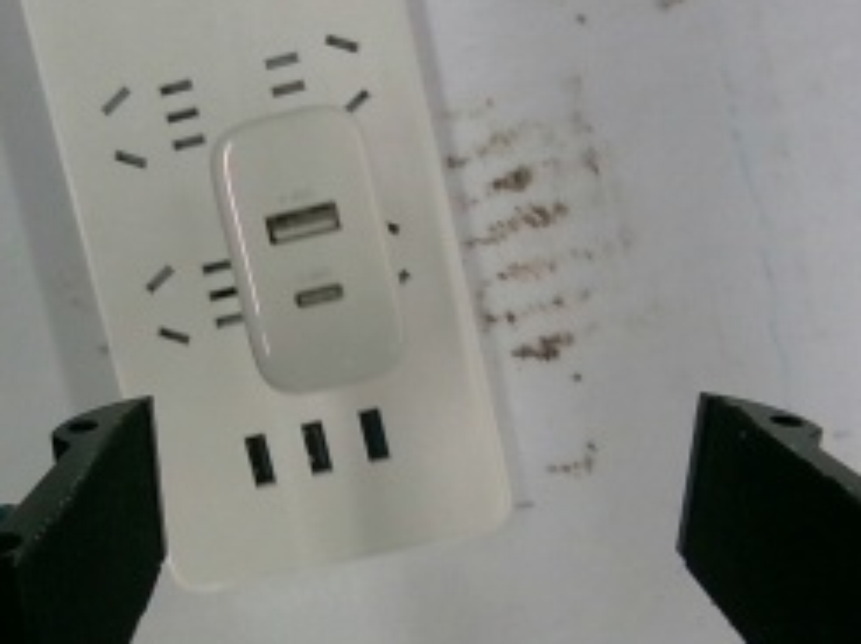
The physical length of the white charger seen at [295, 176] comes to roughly 0.062 meters.
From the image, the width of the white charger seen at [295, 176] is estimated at 0.034 meters.
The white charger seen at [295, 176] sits 0.173 meters from the camera.
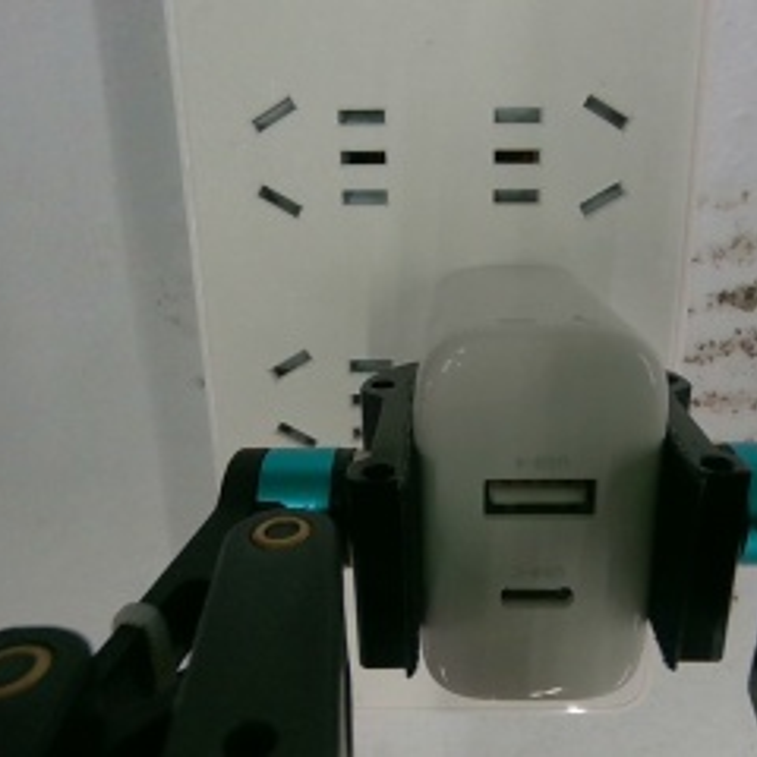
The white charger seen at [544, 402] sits 0.082 meters from the camera.
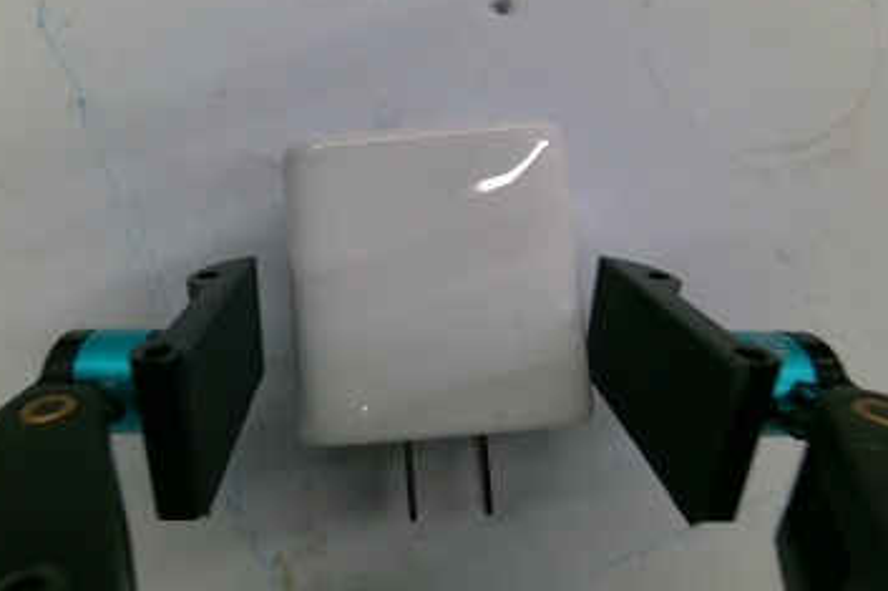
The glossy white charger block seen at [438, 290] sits 0.086 meters from the camera.
